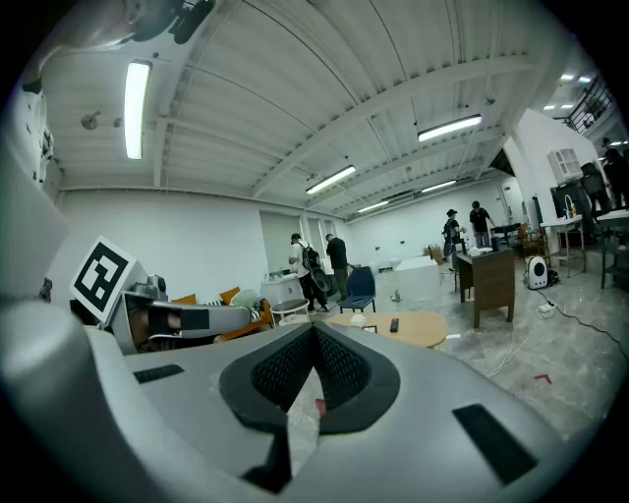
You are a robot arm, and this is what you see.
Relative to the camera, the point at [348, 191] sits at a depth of 403 cm.
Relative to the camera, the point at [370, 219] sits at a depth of 575 cm.
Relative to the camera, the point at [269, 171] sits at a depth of 265 cm.
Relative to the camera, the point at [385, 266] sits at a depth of 553 cm.
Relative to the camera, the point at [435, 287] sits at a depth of 202 cm.
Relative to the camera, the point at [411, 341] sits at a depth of 70 cm.
